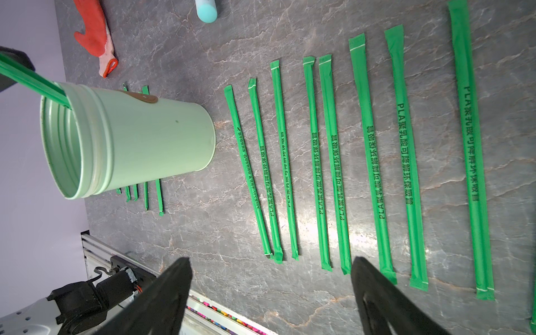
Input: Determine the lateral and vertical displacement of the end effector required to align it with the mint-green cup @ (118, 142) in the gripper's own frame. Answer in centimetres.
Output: Shift 14.6 centimetres to the left and 2.4 centimetres up.
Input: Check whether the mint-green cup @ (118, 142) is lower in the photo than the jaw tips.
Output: No.
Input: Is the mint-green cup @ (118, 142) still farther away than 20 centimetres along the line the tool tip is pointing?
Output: no
